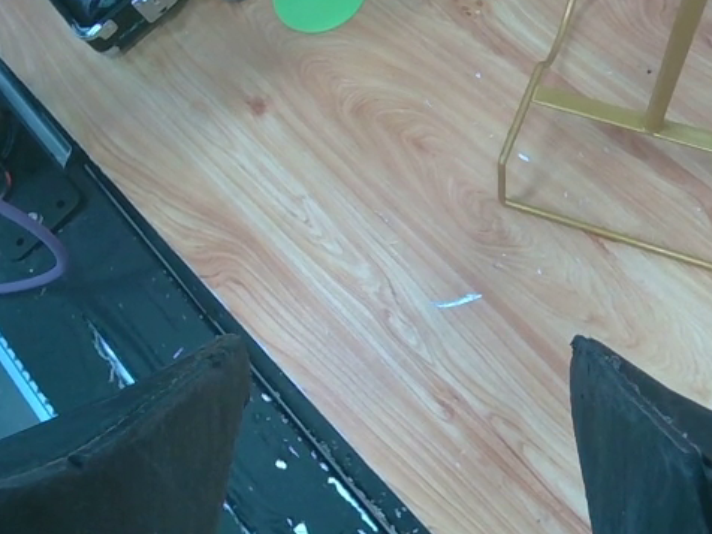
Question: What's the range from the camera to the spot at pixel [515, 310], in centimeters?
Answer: Roughly 39.3 cm from the viewpoint.

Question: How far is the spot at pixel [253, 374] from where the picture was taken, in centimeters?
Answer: The depth is 43.0 cm.

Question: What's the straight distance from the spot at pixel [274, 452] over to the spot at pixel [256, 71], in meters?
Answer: Estimated: 0.275 m.

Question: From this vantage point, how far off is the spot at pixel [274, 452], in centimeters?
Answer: About 41.2 cm from the camera.

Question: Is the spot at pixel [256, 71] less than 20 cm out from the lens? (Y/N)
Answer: N

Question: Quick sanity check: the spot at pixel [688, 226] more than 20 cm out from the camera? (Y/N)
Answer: Y

